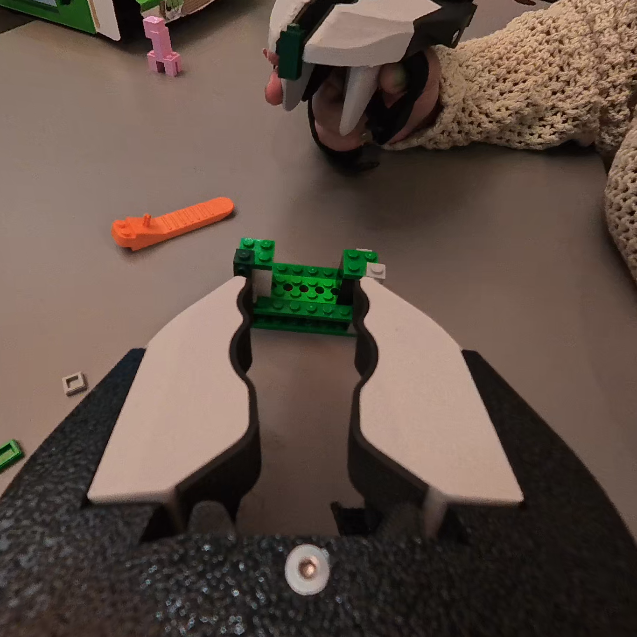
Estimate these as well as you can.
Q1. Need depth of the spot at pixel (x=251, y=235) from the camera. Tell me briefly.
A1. Its depth is about 23.0 centimetres.

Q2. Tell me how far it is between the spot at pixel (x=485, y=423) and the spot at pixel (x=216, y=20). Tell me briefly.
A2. Looks like 52.2 centimetres.

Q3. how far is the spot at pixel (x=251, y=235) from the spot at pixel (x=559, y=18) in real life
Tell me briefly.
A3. Around 29.6 centimetres, point to point.

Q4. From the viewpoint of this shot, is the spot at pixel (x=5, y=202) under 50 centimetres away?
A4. yes

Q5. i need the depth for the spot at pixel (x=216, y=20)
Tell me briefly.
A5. 41.8 centimetres or so.

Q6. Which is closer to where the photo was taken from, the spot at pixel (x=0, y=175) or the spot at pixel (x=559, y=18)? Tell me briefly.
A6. The spot at pixel (x=0, y=175) is closer to the camera.

